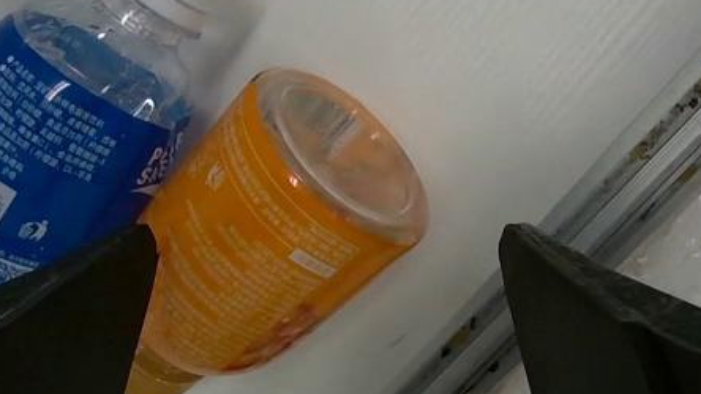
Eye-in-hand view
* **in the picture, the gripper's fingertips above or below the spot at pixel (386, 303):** above
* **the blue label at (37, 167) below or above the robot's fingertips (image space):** above
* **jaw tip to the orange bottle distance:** 13 mm
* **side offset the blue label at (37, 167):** 73 mm to the left
